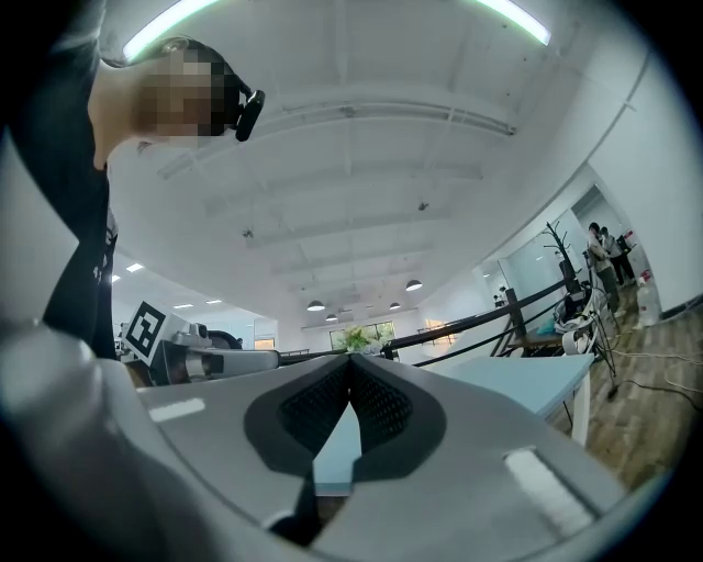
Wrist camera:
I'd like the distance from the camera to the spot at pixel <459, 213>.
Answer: 3.74 meters
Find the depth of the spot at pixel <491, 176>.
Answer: 2.46 meters
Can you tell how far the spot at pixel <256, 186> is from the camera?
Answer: 2.41 meters
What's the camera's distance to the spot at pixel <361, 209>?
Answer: 3.50 meters
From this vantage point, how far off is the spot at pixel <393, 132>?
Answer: 1.99 meters
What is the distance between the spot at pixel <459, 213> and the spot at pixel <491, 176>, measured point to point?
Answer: 1.34 meters
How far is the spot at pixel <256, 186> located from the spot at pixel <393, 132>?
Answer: 2.36 meters
